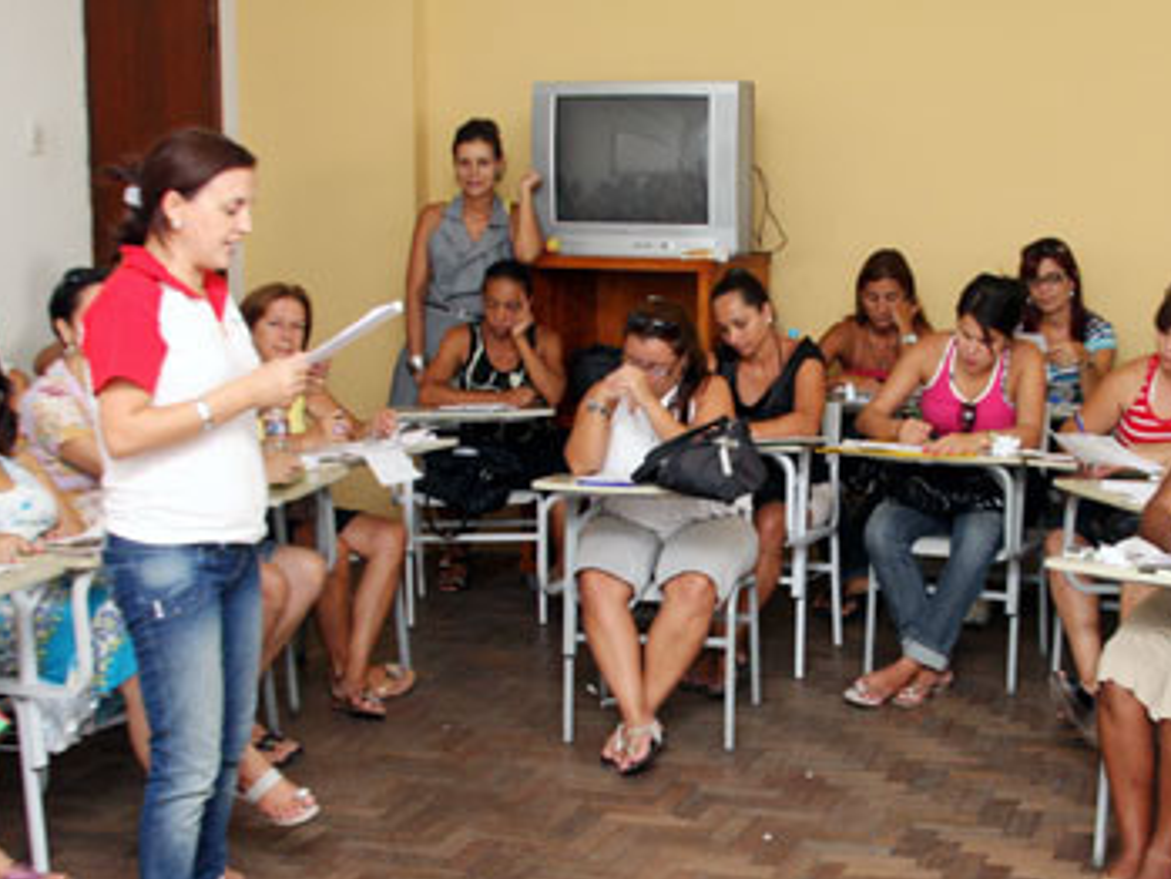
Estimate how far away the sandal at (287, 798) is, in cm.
406.6
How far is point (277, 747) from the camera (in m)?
4.590
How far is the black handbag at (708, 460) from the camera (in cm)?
459.4
